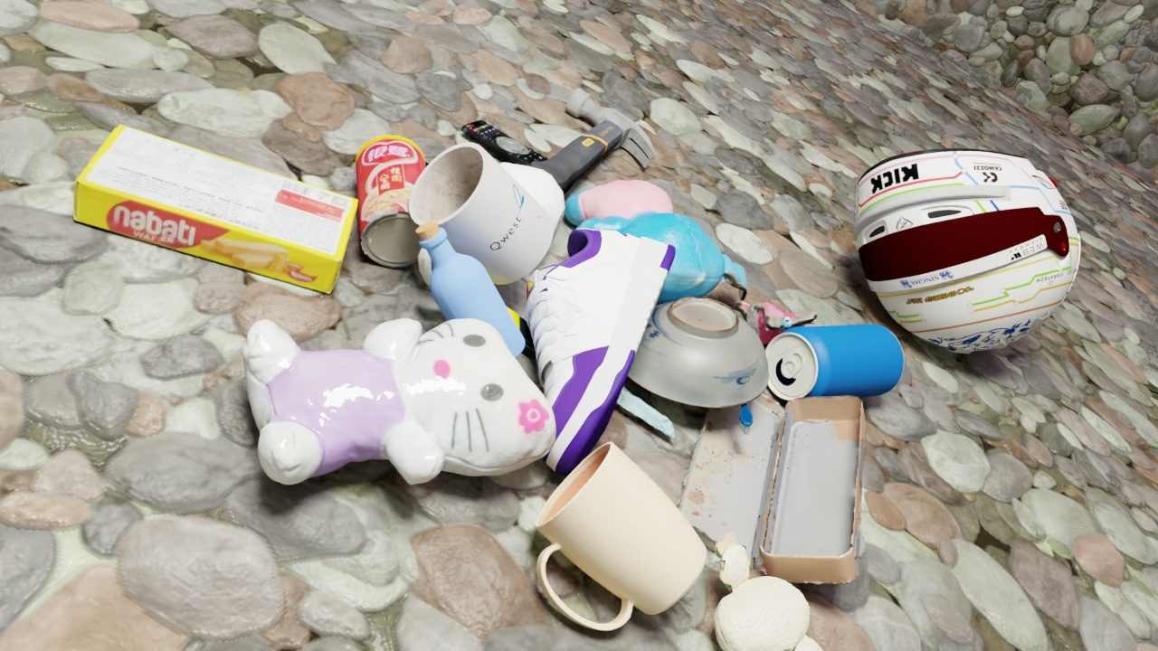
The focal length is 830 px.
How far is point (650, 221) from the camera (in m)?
0.84
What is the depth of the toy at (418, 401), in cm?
58.5
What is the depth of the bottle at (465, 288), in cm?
67.3
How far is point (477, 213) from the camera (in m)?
0.67
